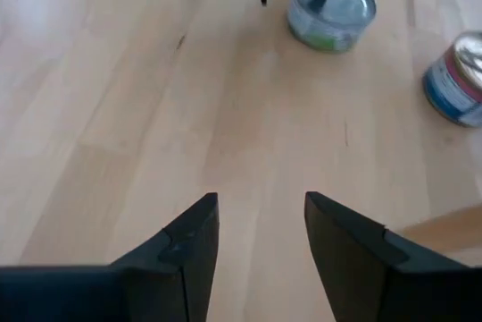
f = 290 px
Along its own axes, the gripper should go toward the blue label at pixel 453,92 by 19.8 centimetres to the right and 2.0 centimetres up.
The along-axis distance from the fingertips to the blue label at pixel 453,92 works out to 17.7 centimetres.
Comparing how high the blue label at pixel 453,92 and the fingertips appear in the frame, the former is higher.
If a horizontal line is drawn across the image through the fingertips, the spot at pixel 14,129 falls above it.
